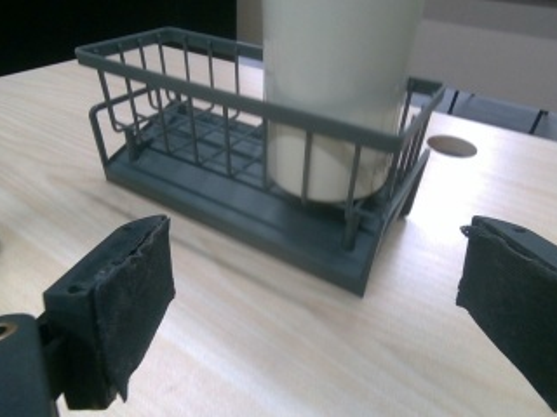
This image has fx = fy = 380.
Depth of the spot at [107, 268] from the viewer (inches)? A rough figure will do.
3
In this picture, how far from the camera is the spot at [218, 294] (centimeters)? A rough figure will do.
22
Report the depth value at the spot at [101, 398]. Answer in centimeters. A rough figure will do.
7
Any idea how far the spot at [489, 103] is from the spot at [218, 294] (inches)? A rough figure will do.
98
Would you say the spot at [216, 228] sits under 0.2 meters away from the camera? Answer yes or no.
no
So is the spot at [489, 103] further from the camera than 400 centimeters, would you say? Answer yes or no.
no
